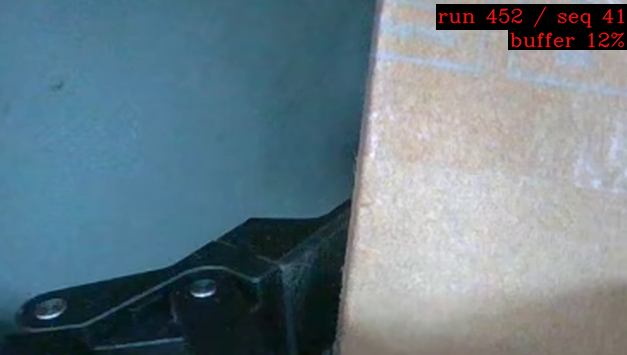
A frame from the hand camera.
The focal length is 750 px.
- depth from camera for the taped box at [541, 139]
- 11.4 cm
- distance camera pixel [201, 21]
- 28.0 cm
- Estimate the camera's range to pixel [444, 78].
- 11.4 cm
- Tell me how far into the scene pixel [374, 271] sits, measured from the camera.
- 11.8 cm
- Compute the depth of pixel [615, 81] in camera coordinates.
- 11.2 cm
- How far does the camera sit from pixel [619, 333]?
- 11.6 cm
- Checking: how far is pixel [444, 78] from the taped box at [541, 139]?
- 1.8 cm
